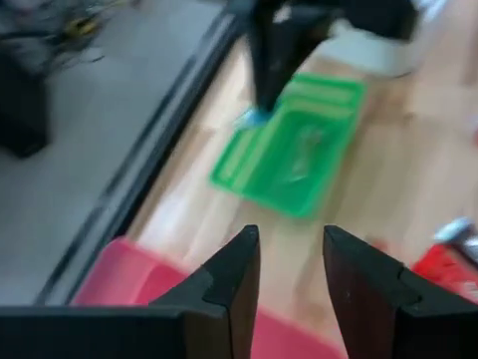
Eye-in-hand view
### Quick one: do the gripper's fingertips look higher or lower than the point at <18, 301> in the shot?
Higher

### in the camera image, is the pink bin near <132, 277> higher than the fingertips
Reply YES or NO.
NO

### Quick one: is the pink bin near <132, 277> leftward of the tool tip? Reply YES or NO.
YES

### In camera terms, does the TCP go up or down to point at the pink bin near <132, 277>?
Down

